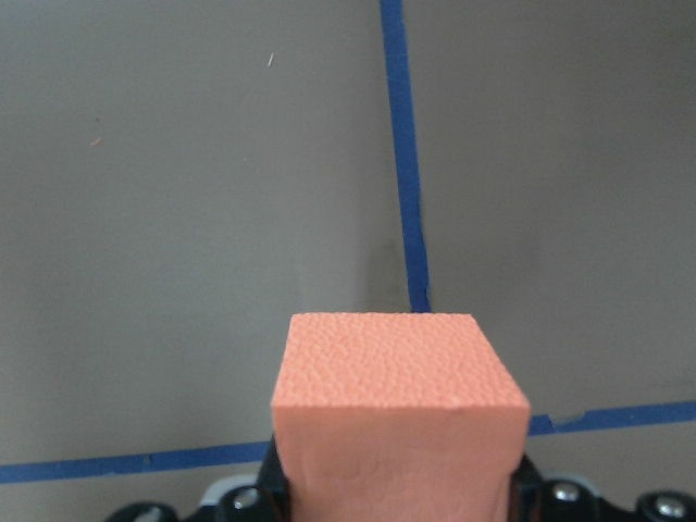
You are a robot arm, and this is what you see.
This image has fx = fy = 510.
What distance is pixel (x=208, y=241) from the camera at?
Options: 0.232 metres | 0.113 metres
0.232 metres
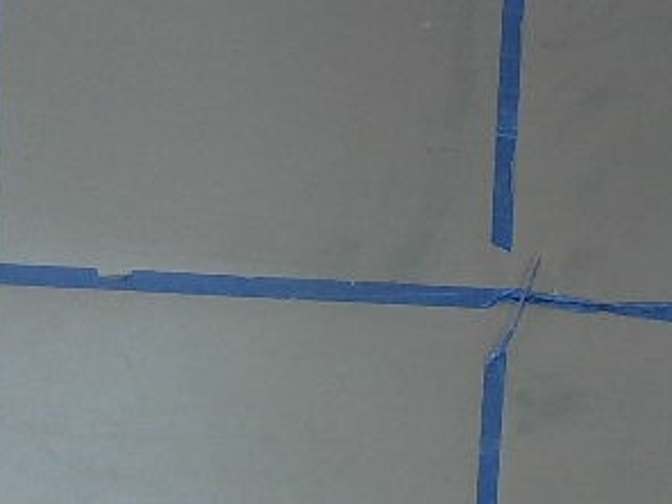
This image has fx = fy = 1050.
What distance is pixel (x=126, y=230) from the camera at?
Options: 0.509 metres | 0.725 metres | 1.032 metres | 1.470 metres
0.509 metres
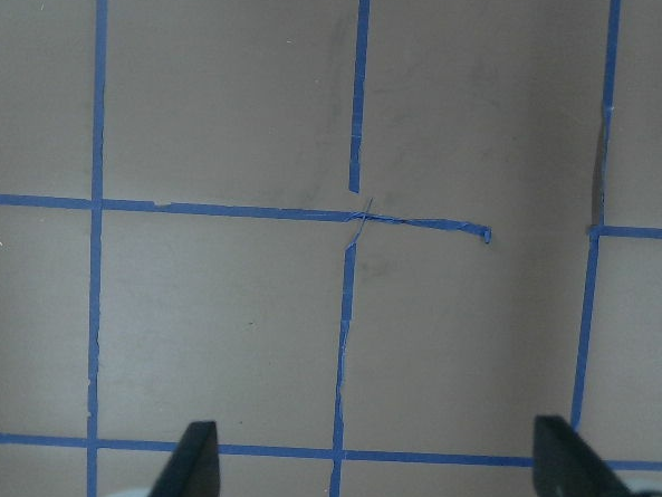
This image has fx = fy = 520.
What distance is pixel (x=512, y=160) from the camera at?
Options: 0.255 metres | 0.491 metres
0.491 metres
